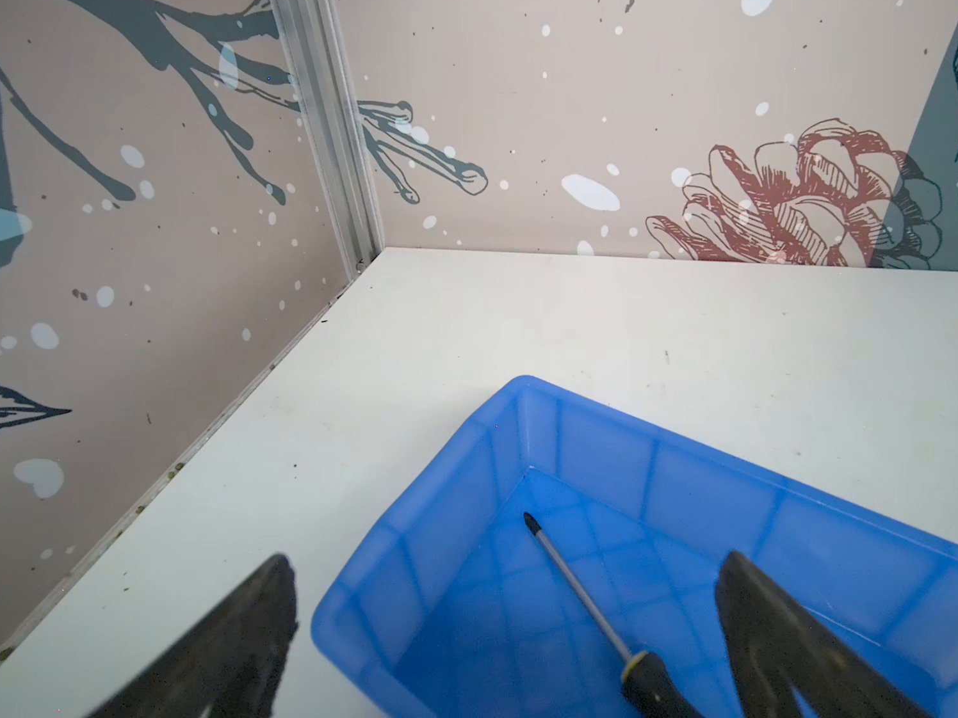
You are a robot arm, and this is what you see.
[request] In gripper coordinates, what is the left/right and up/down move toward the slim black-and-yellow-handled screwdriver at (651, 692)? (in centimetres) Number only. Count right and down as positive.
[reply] (5.3, 8.6)
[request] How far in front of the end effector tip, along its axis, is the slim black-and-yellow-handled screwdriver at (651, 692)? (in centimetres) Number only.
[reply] 1.8
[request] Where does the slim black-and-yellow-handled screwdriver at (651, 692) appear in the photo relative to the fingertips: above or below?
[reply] below
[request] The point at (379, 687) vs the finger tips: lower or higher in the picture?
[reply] lower
